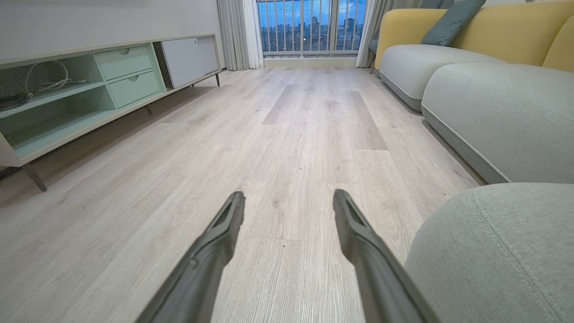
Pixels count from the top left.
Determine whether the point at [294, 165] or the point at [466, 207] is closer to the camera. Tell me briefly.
the point at [466, 207]
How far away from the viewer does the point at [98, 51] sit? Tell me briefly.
About 113.6 centimeters from the camera.
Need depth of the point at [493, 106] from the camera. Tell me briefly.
Close to 80.9 centimeters.
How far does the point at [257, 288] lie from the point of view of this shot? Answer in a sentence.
It's about 56.6 centimeters away.
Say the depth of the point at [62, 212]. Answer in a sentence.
The depth is 83.4 centimeters.
